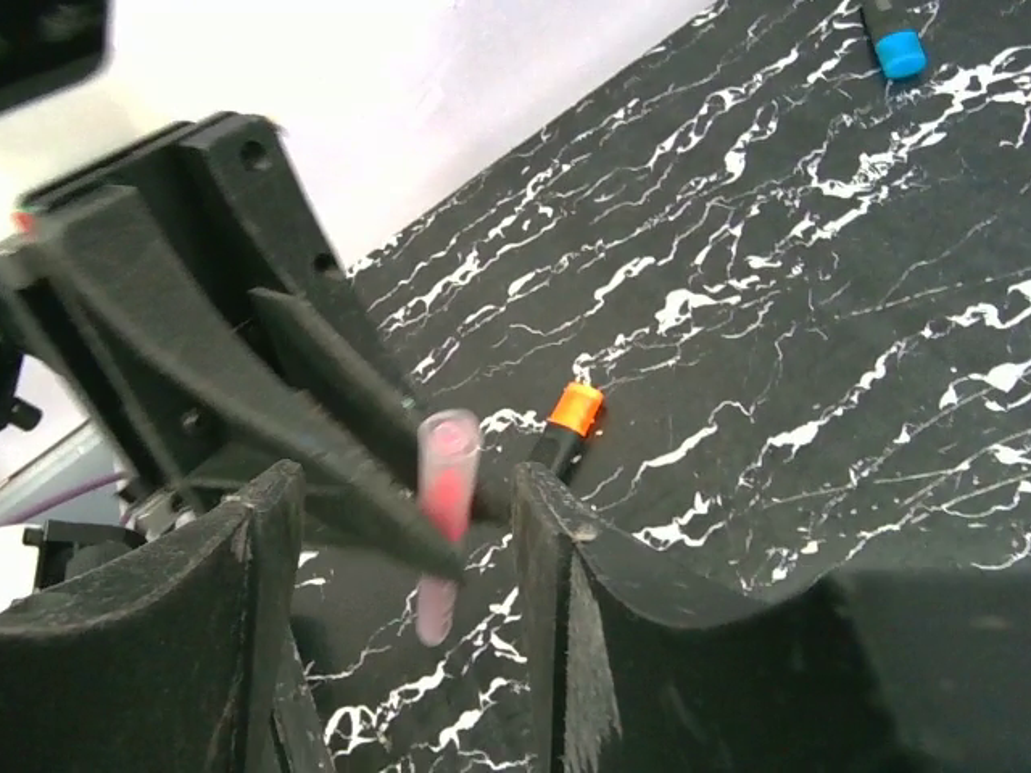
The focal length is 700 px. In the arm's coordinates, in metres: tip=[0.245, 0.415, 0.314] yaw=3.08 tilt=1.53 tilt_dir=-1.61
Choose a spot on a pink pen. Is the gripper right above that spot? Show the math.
Pink pen: pixel (448, 430)
Where the gripper would land: (441, 513)
Error right in the image ≈ 0.008 m
Error up in the image ≈ 0.013 m
Image right, in the arm's axes = (cos(yaw), sin(yaw)) = (cos(3.08), sin(3.08)) = (-0.998, 0.062)
Image up, in the arm's axes = (-sin(yaw), cos(yaw)) = (-0.062, -0.998)
Move = error right × image right + error up × image up = 0.008 × (-0.998, 0.062) + 0.013 × (-0.062, -0.998) = (-0.009, -0.012) m
Goal = tip + move = (0.245, 0.415) + (-0.009, -0.012) = (0.236, 0.403) m
Distance to move = √((-0.009)² + (-0.012)²) = 0.015 m
Lined up (within 0.02 m)? 0.015 < 0.02, so yes
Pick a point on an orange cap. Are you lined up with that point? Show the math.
Orange cap: pixel (580, 401)
Where the gripper would land: (441, 513)
Error right in the image ≈ -0.008 m (as if seen from straight overhead; perspective puts the point's pixel right of the landing spot)
Error up in the image ≈ 0.200 m
Image right, in the arm's axes = (cos(yaw), sin(yaw)) = (cos(3.08), sin(3.08)) = (-0.998, 0.062)
Image up, in the arm's axes = (-sin(yaw), cos(yaw)) = (-0.062, -0.998)
Move = error right × image right + error up × image up = -0.008 × (-0.998, 0.062) + 0.200 × (-0.062, -0.998) = (-0.004, -0.200) m
Goal = tip + move = (0.245, 0.415) + (-0.004, -0.200) = (0.241, 0.215) m
Distance to move = √((-0.004)² + (-0.200)²) = 0.200 m
Lined up (within 0.02 m)? 0.200 ≥ 0.02, so no
